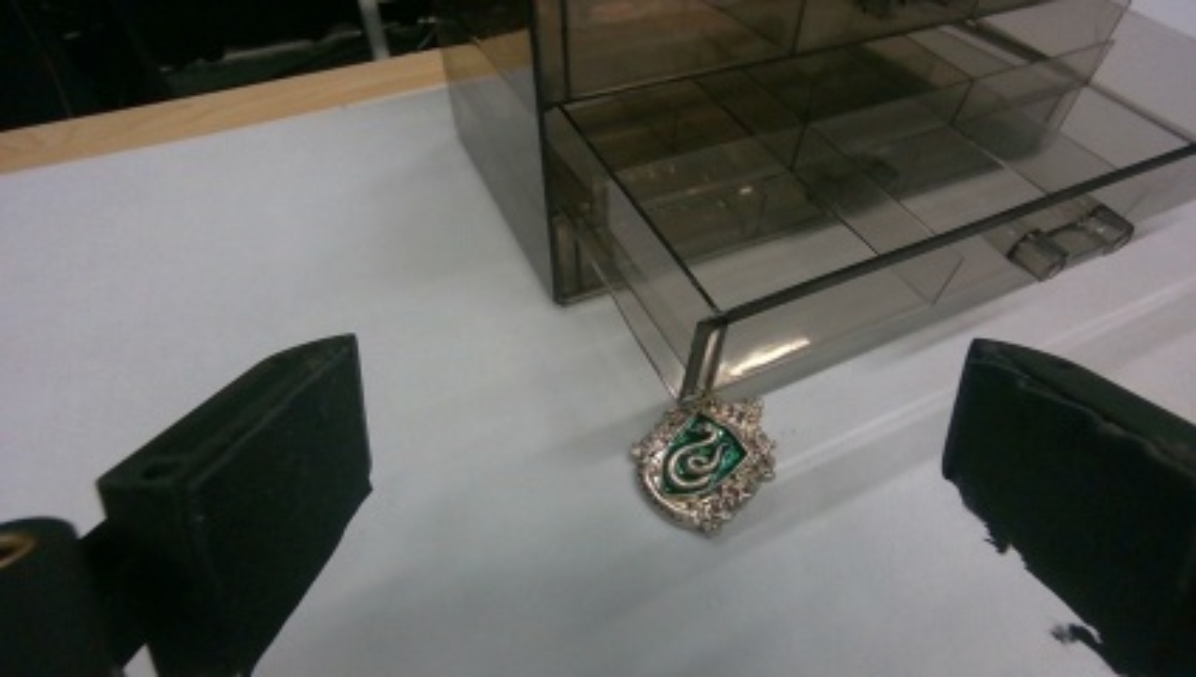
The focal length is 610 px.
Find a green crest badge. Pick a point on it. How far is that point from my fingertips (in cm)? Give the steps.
Where the fingertips would meet: pixel (653, 373), depth ≈ 11.2 cm
Green crest badge: pixel (703, 458), depth ≈ 16.2 cm
Ahead = object depth - fingertip depth = 16.2 - 11.2 = 5.0 cm
Right of the fingertips ≈ 1.8 cm
Down from the fingertips ≈ 2.5 cm
Straight-line distance = √(ahead² + right² + down²) = √(5.0² + 1.8² + 2.5²) = 5.9 cm
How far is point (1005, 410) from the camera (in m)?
0.078
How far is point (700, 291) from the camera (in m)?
0.129
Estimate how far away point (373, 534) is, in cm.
15.9
